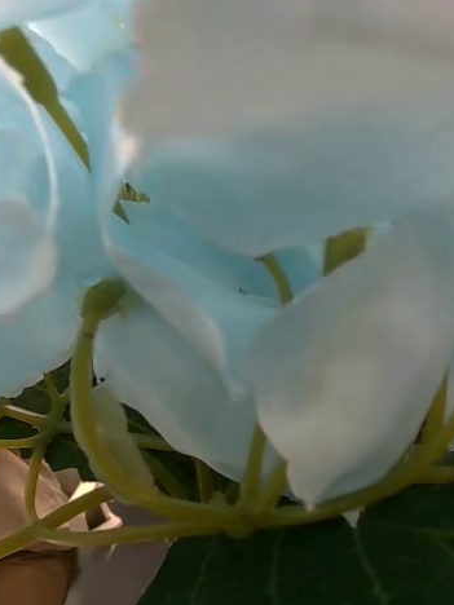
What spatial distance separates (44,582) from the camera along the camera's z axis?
108.1 cm

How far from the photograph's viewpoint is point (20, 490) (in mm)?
1091

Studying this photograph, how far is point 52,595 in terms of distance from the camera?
108.5 cm

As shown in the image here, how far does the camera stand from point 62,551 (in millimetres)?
1164
